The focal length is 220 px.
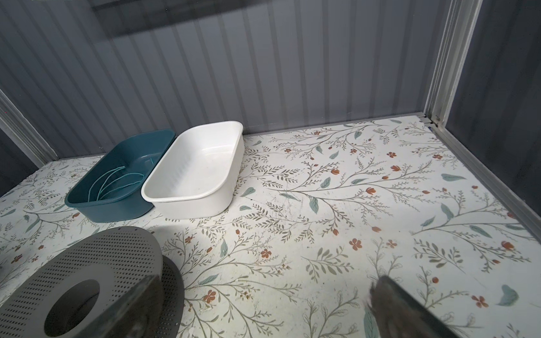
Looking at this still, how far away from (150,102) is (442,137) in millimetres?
734

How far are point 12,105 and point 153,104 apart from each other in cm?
45.3

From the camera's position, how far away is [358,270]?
28.1cm

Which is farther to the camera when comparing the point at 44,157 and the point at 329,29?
the point at 44,157

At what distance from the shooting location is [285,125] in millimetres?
617

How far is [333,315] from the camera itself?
0.251 metres

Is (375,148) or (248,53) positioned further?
(248,53)

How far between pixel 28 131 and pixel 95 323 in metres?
0.963

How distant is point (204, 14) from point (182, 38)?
3.05 inches

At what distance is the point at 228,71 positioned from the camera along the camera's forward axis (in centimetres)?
53.9

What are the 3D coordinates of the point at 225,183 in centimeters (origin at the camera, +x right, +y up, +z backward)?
(-7.8, -2.3, -37.3)

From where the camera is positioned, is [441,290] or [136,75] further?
[136,75]

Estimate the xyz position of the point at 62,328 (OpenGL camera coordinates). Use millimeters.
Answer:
(-232, -166, -241)

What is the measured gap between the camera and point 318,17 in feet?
1.506

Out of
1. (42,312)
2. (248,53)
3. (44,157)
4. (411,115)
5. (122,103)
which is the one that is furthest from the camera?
(44,157)

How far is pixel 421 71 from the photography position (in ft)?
1.663

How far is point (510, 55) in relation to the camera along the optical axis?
35.1 cm

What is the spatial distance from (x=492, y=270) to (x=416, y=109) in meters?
0.412

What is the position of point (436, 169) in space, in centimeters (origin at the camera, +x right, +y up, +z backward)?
(29.0, 0.1, -38.5)

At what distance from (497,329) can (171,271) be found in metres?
0.386

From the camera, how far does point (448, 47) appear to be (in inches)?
18.15

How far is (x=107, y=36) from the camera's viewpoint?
51.3 cm

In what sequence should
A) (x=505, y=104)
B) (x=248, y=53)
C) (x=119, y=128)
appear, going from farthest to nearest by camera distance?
(x=119, y=128)
(x=248, y=53)
(x=505, y=104)
